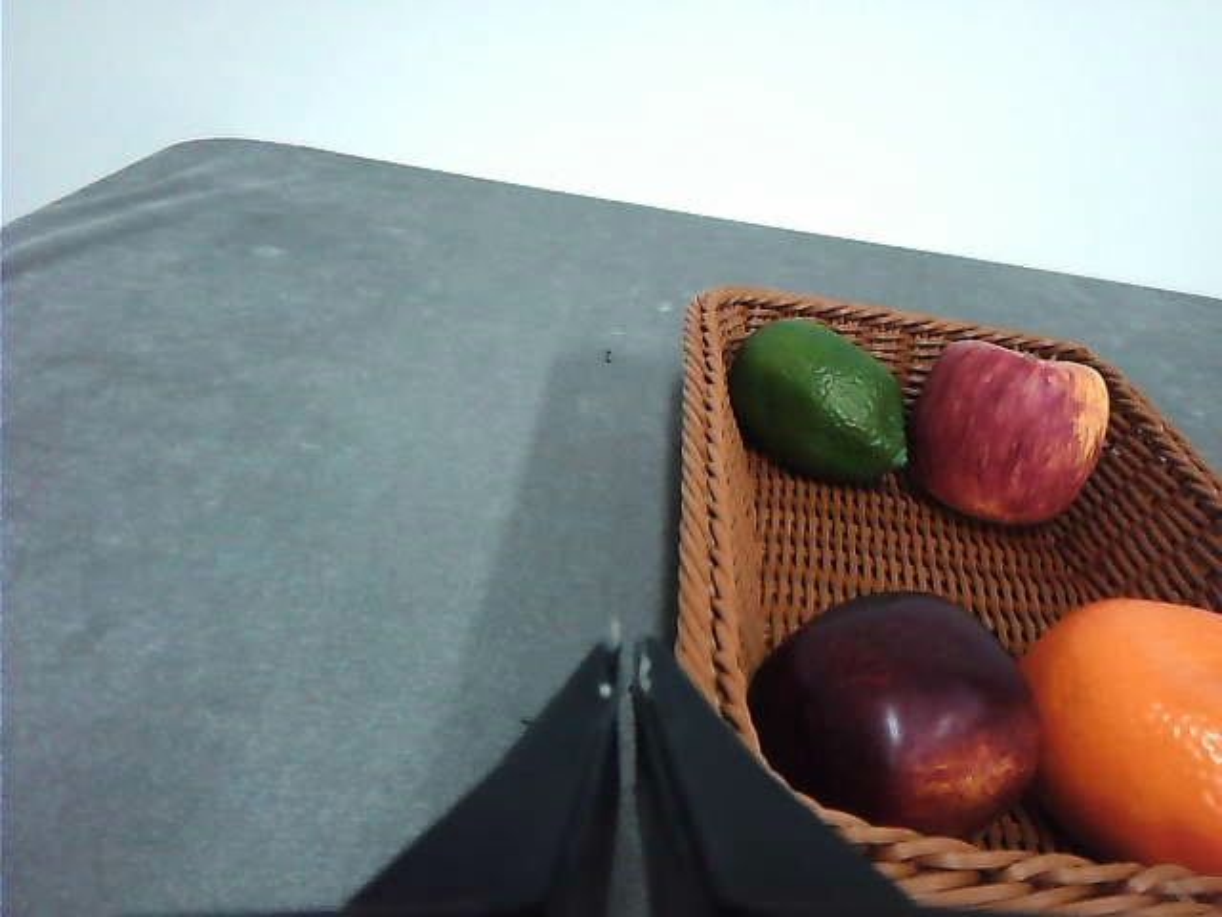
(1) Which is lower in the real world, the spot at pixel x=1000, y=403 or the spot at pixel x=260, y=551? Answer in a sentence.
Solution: The spot at pixel x=260, y=551 is lower.
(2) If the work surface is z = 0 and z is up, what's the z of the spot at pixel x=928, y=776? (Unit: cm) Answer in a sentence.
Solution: Its height is 5.7 centimeters.
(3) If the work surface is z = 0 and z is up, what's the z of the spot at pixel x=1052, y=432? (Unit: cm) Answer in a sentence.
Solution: Its height is 6.6 centimeters.
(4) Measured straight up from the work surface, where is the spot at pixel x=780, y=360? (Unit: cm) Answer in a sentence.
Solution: It's 5.9 centimeters up.
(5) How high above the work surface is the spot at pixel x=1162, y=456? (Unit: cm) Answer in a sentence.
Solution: It's 5.9 centimeters up.
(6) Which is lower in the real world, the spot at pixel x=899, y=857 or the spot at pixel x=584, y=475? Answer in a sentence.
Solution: The spot at pixel x=584, y=475 is lower.
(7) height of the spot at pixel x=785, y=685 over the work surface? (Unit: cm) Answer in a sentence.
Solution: Its height is 5.1 centimeters.
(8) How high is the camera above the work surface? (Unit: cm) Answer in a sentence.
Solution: It's 20.8 centimeters up.
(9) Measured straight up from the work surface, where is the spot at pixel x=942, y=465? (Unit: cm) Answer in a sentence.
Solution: Its height is 3.9 centimeters.
